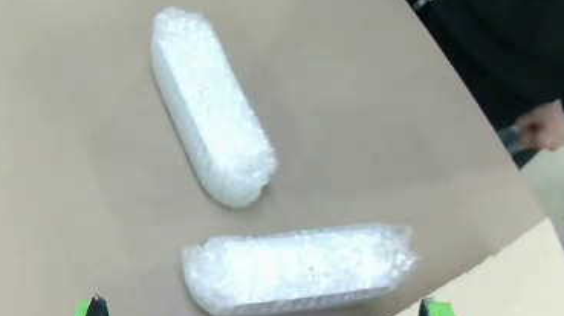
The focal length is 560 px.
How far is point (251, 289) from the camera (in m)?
0.382
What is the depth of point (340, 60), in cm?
56.6
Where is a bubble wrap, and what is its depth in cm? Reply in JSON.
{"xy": [228, 148], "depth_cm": 42.9}
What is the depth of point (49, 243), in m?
0.457
